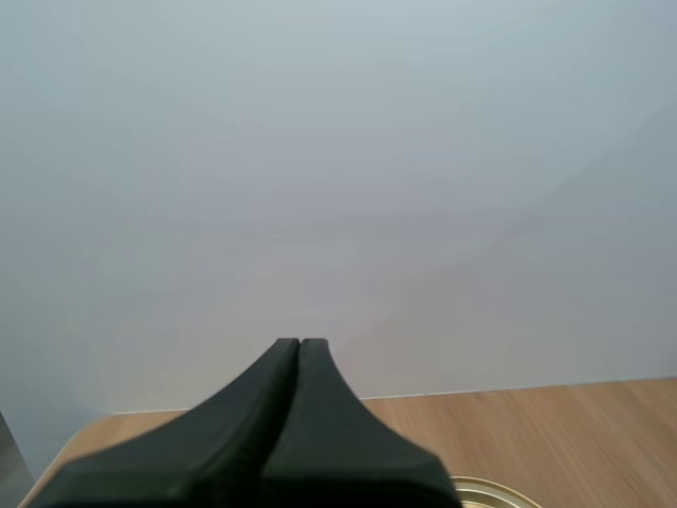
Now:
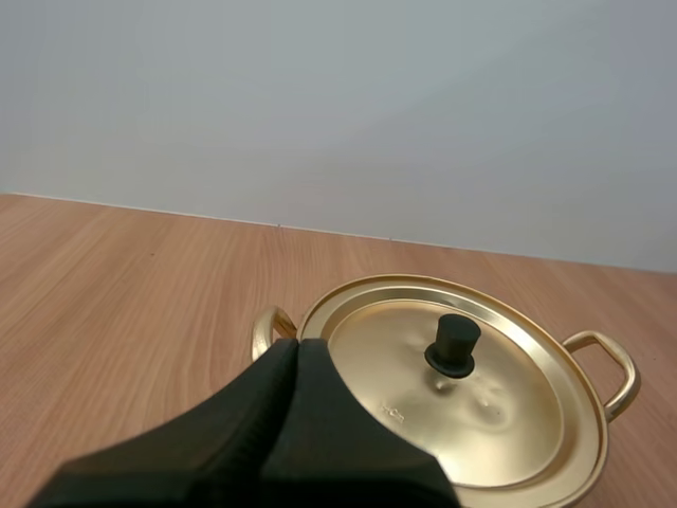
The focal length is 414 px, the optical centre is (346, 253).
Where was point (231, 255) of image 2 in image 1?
hidden
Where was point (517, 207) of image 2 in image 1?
[531, 348]
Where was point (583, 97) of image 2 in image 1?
[561, 257]
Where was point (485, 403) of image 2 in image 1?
out of view
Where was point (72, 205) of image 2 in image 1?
[162, 416]
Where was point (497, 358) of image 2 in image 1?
out of view
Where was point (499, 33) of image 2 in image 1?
[477, 230]
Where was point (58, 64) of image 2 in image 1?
[145, 320]
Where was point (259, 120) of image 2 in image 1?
[299, 327]
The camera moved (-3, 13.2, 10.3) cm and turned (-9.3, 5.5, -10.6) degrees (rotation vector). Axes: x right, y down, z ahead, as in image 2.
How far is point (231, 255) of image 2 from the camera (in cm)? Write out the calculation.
In image 1: hidden, so can't triangulate
Depth ~ 42.6 cm
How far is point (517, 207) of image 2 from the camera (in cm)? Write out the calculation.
In image 1: (531, 348)
Lens distortion: small
With the camera's turn undone = (531, 348) rotated by (9.3, -5.5, 10.6) degrees = (468, 304)
Disparity in y = 304 - 207 = 97 px
Pixels from centre = 304 - 253 = 51 px
Depth = (focal length * move down - pixels from centre * move ahead) / disparity = (414 * 13.2 - 51 * 10.3) / 97 = (5464.8 - 525.3) / 97 = 4939.5 / 97 = 50.9 cm
